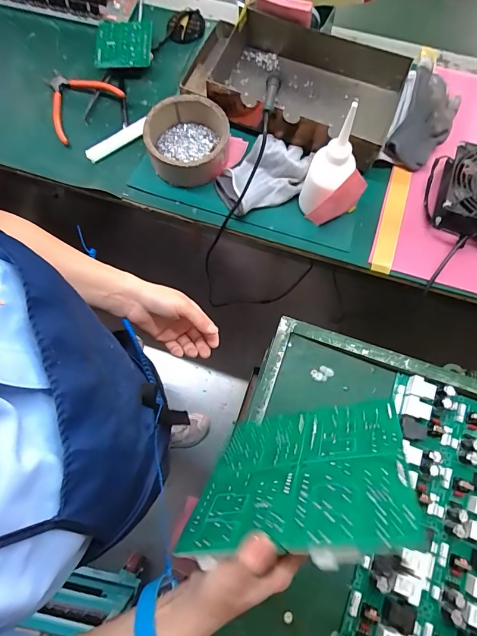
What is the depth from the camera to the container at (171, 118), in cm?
56.4
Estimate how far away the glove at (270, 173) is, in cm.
55.5
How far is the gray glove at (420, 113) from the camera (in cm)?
56.0
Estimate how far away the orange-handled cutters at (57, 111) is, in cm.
61.0
